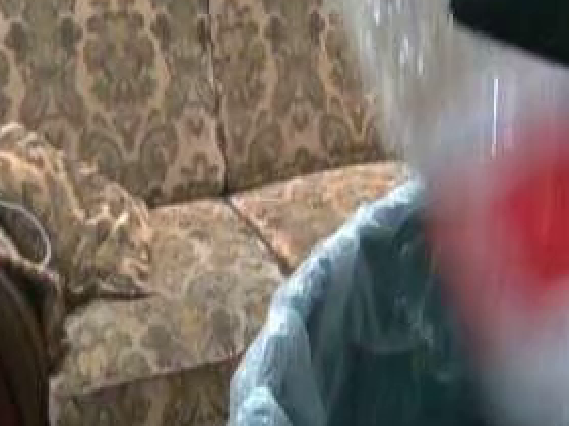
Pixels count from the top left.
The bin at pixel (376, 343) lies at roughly one foot from the camera.
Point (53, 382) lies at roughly four feet from the camera.
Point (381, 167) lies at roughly six feet from the camera.
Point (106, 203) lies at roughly five feet from the camera.
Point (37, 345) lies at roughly four feet from the camera.
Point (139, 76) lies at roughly six feet from the camera.
